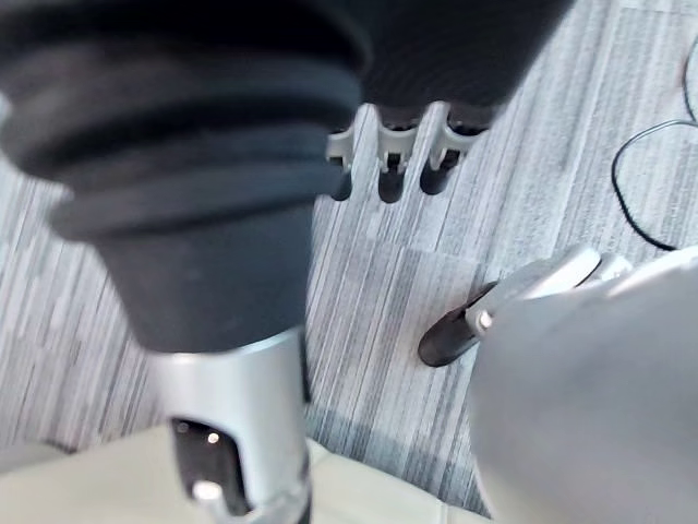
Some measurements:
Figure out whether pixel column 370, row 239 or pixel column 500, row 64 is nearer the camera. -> pixel column 500, row 64
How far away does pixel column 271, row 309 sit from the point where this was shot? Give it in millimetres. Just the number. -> 69
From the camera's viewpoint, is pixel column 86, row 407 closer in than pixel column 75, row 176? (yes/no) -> No
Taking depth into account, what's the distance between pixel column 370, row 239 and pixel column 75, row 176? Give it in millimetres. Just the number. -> 540
